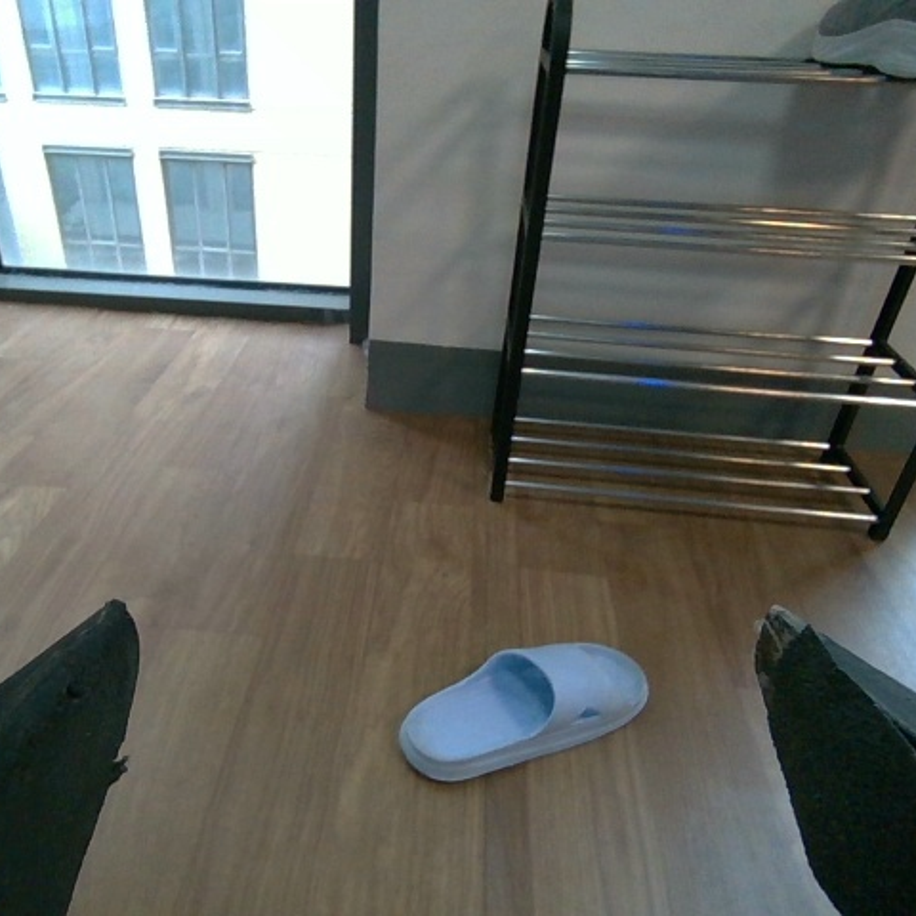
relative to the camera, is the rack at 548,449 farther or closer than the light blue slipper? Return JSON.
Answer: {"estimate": "farther"}
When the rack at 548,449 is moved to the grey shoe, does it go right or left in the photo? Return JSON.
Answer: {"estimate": "right"}
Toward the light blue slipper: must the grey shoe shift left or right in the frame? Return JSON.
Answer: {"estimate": "left"}
